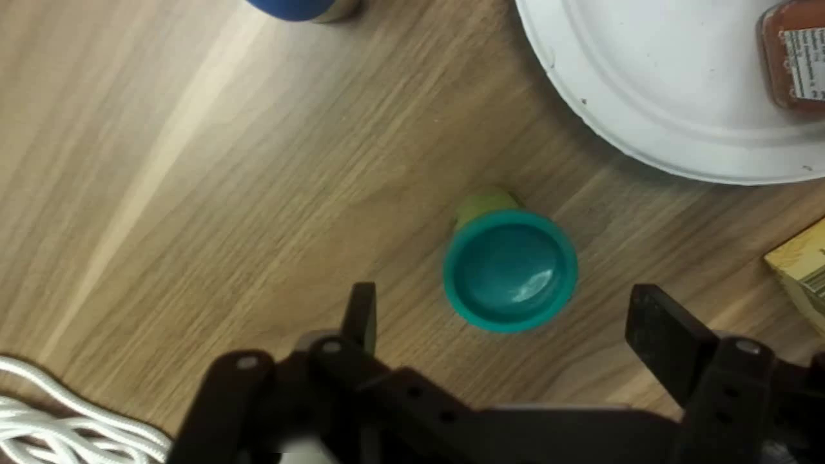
At what distance from the camera does the teal-lidded green tub appear? Tell me briefly.
Approximately 7.2 inches.

Looking at the teal-lidded green tub, how wide is it? Tell me briefly.
roughly 2.1 inches

